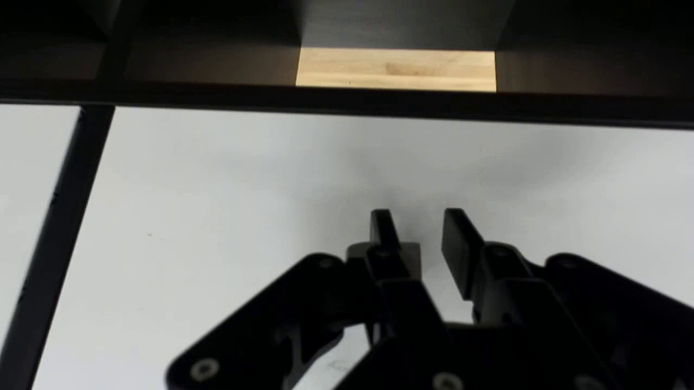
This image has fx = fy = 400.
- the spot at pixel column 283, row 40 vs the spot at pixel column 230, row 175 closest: the spot at pixel column 230, row 175
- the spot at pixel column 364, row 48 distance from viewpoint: 69.5 centimetres
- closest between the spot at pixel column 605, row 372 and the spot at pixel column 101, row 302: the spot at pixel column 605, row 372
